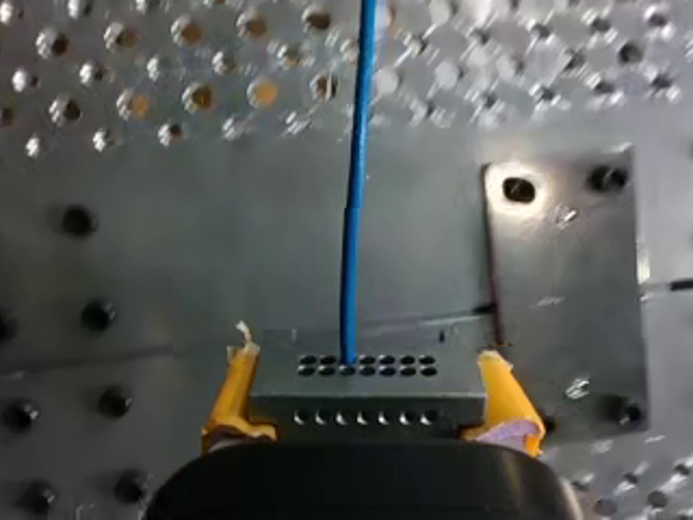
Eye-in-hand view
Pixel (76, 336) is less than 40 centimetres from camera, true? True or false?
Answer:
True
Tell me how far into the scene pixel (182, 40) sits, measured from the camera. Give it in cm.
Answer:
Approx. 20.3 centimetres
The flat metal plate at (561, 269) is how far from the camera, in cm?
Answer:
Approx. 21.5 centimetres
